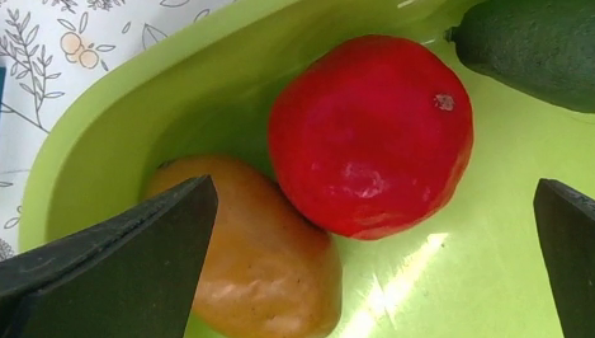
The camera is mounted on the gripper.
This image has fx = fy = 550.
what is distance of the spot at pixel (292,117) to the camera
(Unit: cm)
Depth: 18.0 centimeters.
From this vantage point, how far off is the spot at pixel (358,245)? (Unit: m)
The spot at pixel (358,245) sits about 0.247 meters away.
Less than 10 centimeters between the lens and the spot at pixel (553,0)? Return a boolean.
false
